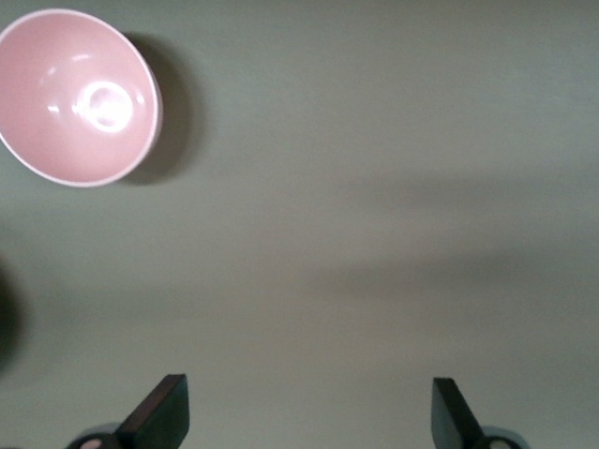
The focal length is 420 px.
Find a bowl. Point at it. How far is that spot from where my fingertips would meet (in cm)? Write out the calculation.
Where the fingertips would meet: pixel (314, 387), depth ~ 16.4 cm
Bowl: pixel (76, 96), depth ~ 36.9 cm
Forward = object depth - fingertip depth = 36.9 - 16.4 = 20.5 cm
Right of the fingertips ~ -22.7 cm
Down from the fingertips ~ -18.5 cm
Total distance = sqrt(forward**2 + right**2 + down**2) = sqrt(20.5**2 + (-22.7)**2 + (-18.5)**2) = 35.7 cm
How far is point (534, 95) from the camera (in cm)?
39.2
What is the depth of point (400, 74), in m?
0.383
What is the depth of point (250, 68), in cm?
37.9
